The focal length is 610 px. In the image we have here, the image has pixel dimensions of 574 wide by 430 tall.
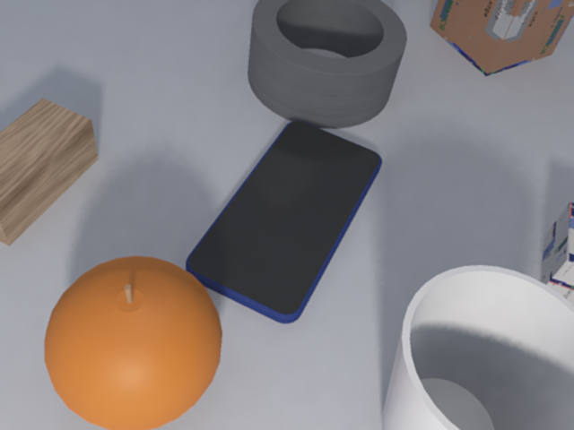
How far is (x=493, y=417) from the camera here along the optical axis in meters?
0.30

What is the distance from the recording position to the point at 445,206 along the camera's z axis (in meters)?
0.39

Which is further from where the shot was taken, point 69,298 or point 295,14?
point 295,14

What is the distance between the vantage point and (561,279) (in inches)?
13.53

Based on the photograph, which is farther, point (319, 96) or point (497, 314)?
point (319, 96)

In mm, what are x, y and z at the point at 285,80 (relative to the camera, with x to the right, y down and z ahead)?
(-1, -90, 405)

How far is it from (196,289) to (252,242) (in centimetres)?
8.7

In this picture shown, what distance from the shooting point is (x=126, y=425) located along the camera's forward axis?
247mm

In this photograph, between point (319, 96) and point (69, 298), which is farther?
point (319, 96)

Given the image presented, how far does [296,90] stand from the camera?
407 mm

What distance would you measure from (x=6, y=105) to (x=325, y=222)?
227 millimetres

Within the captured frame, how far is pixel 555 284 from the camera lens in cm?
34.8

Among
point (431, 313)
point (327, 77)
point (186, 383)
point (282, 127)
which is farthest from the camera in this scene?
point (282, 127)

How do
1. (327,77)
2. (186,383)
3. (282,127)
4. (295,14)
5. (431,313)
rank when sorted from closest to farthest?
(186,383) < (431,313) < (327,77) < (282,127) < (295,14)

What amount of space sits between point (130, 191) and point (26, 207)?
0.06 meters

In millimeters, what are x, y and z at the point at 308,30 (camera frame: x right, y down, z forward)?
(16, -142, 470)

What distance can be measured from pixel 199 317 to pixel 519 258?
21.6 cm

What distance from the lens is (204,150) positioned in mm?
400

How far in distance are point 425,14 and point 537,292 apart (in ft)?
1.14

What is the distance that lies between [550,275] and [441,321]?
4.31 inches

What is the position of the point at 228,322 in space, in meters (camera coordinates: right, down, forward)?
(-0.031, 0.057, 0.323)

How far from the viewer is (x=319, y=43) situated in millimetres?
481

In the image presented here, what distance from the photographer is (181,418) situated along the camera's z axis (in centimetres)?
28.8
